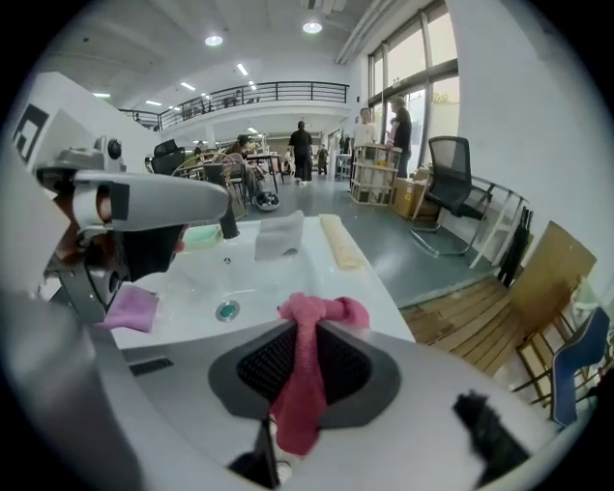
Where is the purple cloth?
On the left edge of the white sink.
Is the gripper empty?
No, it's holding a cloth.
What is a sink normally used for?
A sink is normally used for washing things with water.
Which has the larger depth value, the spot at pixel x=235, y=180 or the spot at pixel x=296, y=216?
The spot at pixel x=235, y=180
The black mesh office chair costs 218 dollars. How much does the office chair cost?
The office chair costs 218 dollars.
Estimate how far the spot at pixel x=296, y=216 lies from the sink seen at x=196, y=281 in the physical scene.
31.9 centimeters
